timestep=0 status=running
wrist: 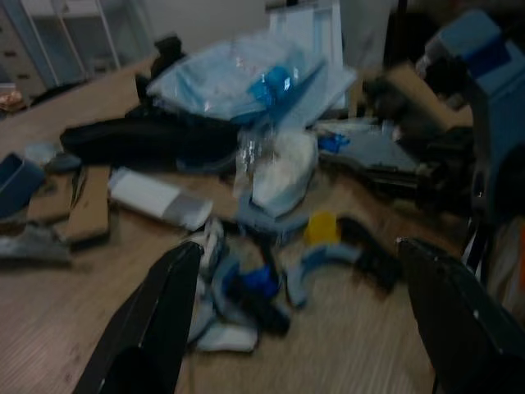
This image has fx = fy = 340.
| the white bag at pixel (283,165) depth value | 31.6 centimeters |
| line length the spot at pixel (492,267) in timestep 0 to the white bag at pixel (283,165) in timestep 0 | 17.9 centimeters |
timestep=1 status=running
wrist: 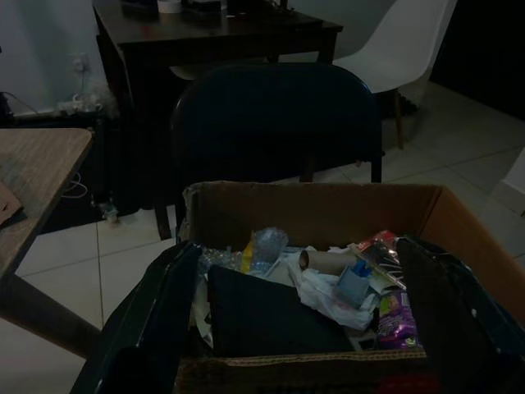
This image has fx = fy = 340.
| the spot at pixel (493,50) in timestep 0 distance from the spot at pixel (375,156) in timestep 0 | 15.5 centimeters |
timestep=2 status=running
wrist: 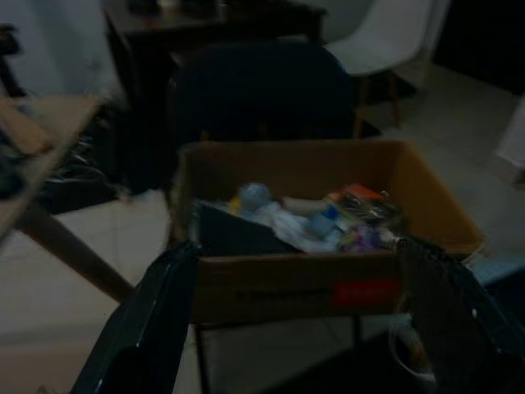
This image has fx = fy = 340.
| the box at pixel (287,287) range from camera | 47.7 centimeters |
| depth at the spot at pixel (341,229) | 65.0 centimeters |
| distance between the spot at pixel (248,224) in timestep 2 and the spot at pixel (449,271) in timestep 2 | 53.7 centimeters |
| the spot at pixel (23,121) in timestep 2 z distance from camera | 41.6 centimeters |
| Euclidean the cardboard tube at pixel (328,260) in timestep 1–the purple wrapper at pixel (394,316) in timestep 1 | 12.9 centimeters |
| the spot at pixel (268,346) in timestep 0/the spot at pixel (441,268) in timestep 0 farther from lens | The spot at pixel (268,346) in timestep 0 |
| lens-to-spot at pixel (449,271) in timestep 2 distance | 8.4 centimeters |
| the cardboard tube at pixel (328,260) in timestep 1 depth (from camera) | 56.8 centimeters |
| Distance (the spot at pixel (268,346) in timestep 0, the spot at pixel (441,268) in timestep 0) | 15.5 centimeters |
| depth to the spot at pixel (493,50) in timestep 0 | 18.1 centimeters |
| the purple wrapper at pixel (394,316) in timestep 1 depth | 50.4 centimeters |
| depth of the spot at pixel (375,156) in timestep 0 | 33.1 centimeters |
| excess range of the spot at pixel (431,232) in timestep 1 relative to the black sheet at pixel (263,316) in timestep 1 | 18.5 centimeters |
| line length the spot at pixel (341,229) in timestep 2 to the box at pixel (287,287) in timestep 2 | 21.6 centimeters |
